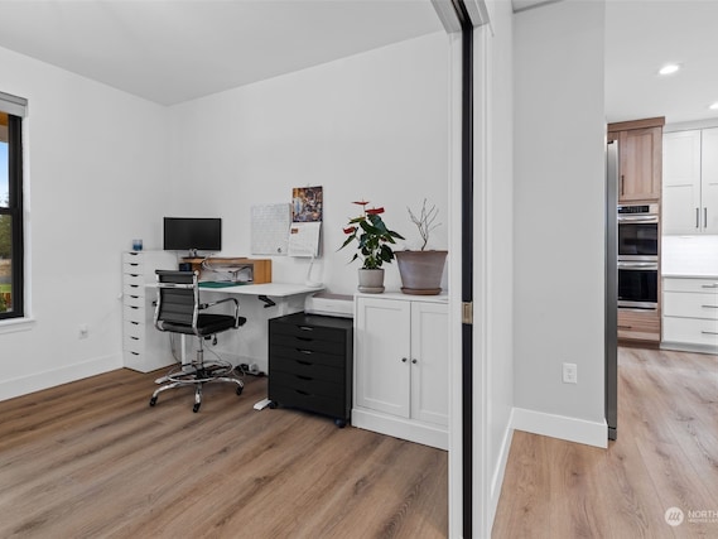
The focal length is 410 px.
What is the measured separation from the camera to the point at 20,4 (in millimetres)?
2518

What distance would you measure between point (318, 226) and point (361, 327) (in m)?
1.10

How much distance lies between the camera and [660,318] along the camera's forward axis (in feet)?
14.7

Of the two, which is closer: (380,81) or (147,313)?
(380,81)

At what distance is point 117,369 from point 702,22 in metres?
5.22

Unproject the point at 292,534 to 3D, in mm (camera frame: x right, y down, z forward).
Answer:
(-261, 1030, 1601)

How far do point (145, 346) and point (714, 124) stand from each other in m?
6.24

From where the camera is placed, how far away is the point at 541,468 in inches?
81.7

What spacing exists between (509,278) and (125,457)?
7.49 feet

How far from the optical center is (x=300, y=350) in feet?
8.86

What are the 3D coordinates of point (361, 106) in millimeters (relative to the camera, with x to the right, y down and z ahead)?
(18, -1251, 3170)

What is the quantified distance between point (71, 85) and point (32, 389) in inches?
98.1

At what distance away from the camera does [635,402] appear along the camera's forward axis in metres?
2.94

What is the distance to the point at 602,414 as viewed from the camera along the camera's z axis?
2.31 m

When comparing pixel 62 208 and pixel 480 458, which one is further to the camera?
pixel 62 208

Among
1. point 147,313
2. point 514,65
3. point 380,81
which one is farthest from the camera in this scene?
point 147,313

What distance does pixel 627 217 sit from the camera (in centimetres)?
455

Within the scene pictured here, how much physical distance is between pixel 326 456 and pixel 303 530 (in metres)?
0.59

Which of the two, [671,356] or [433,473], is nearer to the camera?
[433,473]

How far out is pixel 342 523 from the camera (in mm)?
1672

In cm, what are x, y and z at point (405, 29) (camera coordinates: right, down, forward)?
(32, -164, 283)

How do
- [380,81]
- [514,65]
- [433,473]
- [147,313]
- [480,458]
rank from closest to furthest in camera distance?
[480,458] → [433,473] → [514,65] → [380,81] → [147,313]

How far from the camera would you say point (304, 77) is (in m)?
3.44
